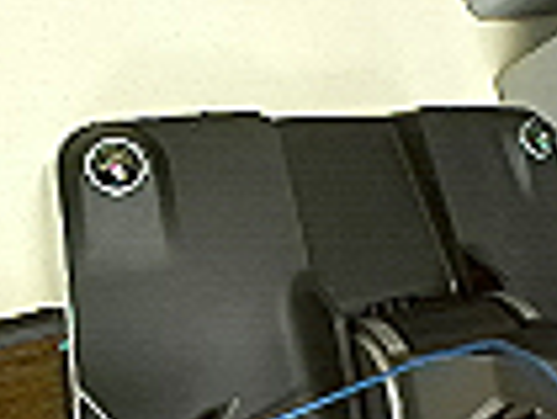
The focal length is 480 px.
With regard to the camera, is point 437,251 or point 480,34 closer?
point 437,251

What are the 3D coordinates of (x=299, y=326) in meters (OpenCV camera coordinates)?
(0.020, 0.110, 0.450)

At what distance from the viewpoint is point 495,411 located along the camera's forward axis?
1.051ft

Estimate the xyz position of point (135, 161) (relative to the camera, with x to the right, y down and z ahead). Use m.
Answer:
(-0.132, -0.044, 0.455)

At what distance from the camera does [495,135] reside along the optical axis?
622mm

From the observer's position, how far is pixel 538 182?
620mm

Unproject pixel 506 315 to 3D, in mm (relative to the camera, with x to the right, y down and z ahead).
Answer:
(210, 98, 430)

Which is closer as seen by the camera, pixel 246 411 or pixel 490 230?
pixel 246 411

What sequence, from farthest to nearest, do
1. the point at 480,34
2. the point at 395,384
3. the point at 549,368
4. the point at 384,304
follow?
the point at 480,34, the point at 384,304, the point at 395,384, the point at 549,368

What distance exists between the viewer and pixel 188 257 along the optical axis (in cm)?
45.5

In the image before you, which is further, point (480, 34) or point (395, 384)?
point (480, 34)

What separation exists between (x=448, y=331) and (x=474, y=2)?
671mm

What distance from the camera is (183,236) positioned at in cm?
46.0

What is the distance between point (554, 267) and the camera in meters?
0.585

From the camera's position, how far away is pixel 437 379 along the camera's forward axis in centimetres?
34.8

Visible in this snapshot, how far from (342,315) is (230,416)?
0.279 meters

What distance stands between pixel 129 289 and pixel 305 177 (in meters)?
0.229

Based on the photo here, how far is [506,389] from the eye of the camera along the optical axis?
303 millimetres

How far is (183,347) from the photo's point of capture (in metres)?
0.428

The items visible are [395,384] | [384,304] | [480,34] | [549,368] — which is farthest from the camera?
[480,34]

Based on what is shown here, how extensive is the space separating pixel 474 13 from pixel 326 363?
70.9 centimetres

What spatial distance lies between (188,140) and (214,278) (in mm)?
142

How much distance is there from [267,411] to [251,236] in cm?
16.2
